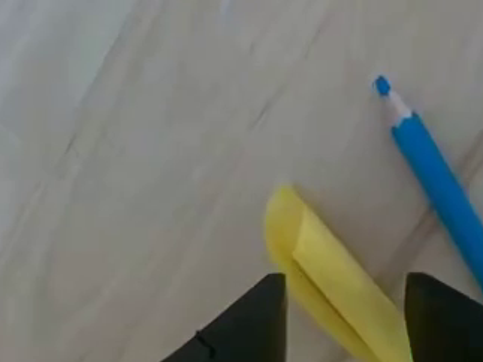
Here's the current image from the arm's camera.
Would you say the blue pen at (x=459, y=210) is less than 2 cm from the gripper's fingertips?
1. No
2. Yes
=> 1
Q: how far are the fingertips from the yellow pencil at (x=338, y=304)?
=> 1.1 cm.
